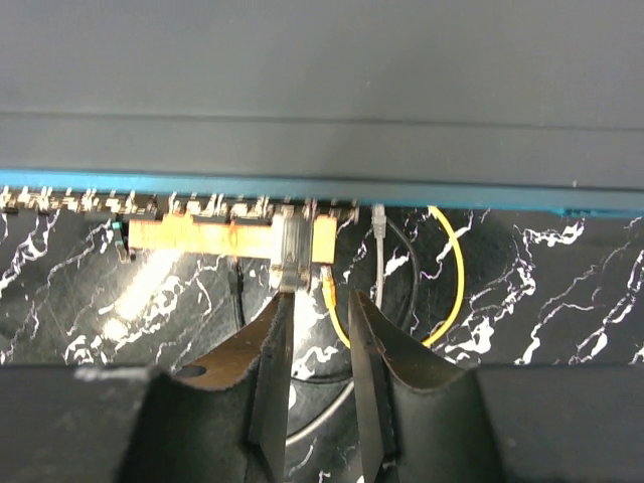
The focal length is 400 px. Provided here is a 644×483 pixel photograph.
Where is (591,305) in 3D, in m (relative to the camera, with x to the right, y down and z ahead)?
(0.290, 0.065, 0.427)

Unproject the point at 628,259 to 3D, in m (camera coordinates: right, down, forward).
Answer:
(0.329, 0.014, 0.424)

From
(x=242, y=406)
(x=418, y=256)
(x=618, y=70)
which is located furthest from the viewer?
(x=418, y=256)

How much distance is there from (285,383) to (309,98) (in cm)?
8.0

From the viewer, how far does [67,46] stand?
0.361ft

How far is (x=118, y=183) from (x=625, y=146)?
138mm

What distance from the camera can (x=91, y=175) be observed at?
0.11 metres

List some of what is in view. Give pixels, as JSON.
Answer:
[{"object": "clear plug", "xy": [292, 251]}]

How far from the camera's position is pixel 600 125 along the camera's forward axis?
0.338 feet

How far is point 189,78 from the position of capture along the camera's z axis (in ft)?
0.36

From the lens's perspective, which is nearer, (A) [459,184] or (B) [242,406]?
(B) [242,406]

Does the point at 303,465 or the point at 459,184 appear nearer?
the point at 459,184

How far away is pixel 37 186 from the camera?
0.12m

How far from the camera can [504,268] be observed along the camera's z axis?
42.8 cm

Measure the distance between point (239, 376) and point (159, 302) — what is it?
0.41 metres

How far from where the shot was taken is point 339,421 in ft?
1.44

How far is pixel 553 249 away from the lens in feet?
1.40

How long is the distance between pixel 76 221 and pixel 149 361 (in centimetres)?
17.6
